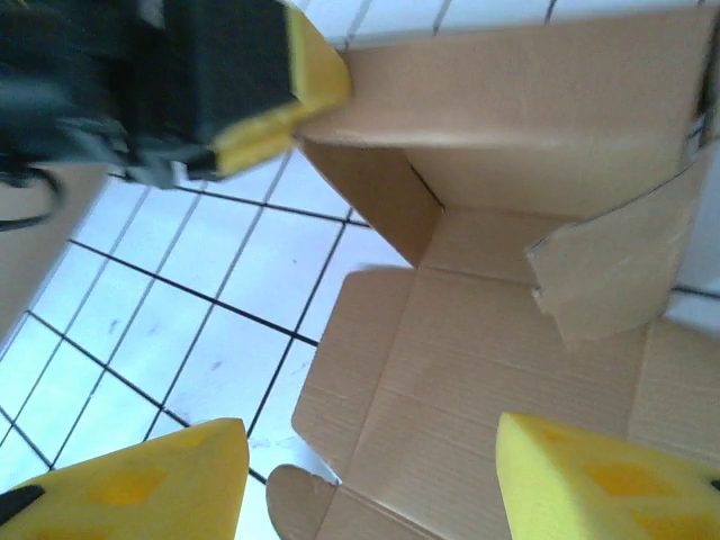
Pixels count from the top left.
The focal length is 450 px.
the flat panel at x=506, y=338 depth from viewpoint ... 26.7 cm.
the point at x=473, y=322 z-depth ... 28.1 cm.
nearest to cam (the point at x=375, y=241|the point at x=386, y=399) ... The point at x=386, y=399.
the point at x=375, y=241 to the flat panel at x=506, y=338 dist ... 12.5 cm.
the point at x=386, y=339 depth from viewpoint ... 30.5 cm.
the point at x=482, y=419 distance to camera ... 25.6 cm.
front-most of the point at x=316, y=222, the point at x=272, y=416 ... The point at x=272, y=416.
